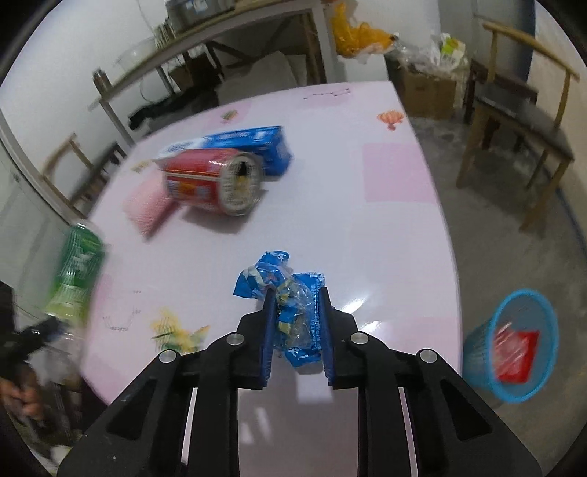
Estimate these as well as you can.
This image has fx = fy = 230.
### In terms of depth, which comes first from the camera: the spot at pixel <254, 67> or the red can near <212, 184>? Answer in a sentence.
It's the red can near <212, 184>.

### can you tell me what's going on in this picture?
a black gripper is over a pale table with some items lying on it, with chairs around and a blue bin on the floor.

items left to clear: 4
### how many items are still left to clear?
there are 4 items left to clear.

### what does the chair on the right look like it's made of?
mostly wood

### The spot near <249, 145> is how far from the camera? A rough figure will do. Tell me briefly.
21 cm, roughly.

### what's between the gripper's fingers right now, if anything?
a crumpled blue and white piece

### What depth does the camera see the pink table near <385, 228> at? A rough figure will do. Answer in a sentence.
Its depth is about 18 cm.

